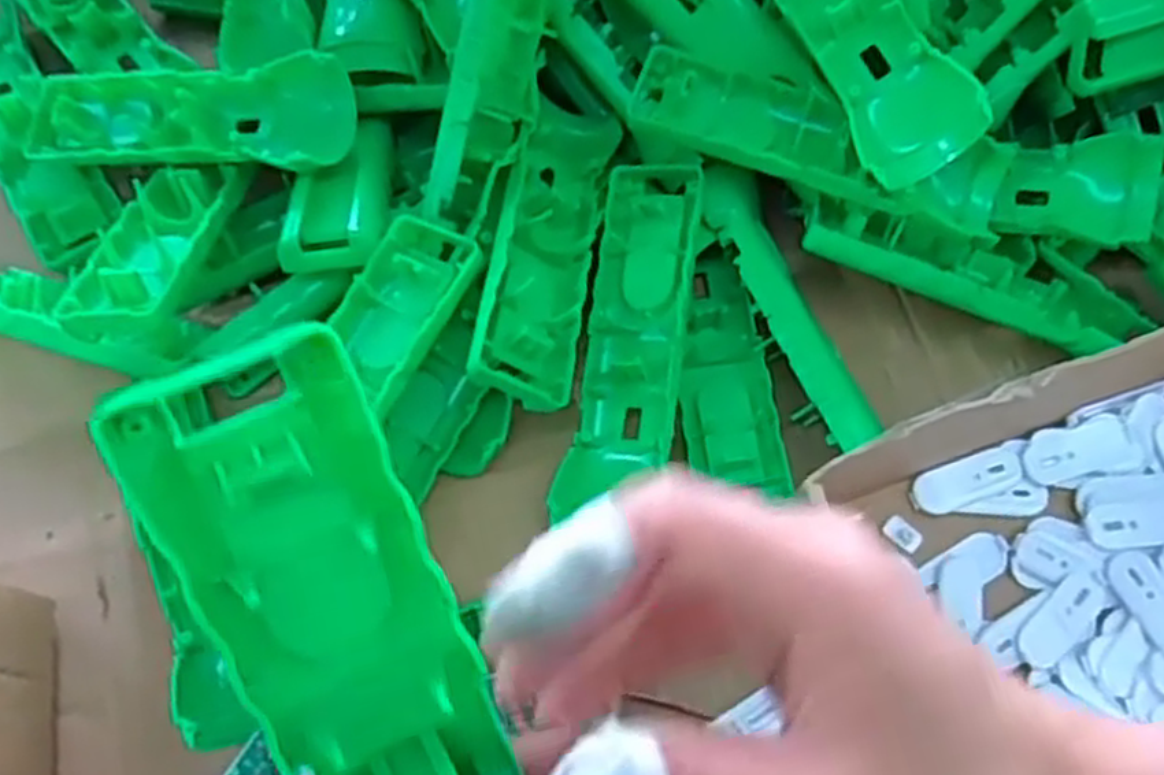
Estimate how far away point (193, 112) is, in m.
0.439
